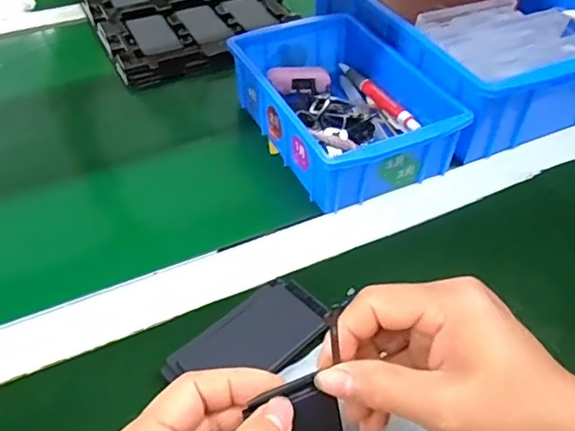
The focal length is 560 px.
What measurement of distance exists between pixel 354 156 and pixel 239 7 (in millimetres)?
347

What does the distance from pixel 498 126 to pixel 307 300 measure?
22.9 centimetres

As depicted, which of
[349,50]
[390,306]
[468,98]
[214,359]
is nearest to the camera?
[390,306]

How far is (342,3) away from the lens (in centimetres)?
56.5

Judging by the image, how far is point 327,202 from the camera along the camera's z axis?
1.422ft

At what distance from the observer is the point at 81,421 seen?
1.058 ft

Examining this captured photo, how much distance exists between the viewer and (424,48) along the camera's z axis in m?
0.467

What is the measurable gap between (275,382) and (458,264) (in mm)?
328

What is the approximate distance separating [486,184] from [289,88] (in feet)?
0.780

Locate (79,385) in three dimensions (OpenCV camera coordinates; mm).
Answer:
(-126, 103, 339)

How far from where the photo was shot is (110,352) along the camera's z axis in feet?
1.162

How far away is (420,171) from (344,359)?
0.242 m

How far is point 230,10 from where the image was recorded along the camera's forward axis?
65.3cm

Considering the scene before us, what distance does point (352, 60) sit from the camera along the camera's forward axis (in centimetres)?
55.5

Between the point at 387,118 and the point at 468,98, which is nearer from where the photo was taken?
the point at 468,98

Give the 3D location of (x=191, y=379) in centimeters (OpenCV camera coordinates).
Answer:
(-4.1, 7.0, 23.9)

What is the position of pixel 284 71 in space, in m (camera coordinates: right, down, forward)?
(-0.003, -0.137, 0.532)

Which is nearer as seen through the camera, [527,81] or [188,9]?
[527,81]

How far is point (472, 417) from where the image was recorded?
0.727 ft

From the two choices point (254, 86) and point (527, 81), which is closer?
point (527, 81)

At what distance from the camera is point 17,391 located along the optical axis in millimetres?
335

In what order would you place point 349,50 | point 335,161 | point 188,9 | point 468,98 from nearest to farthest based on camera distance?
point 335,161 < point 468,98 < point 349,50 < point 188,9

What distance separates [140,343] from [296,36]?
0.321 m
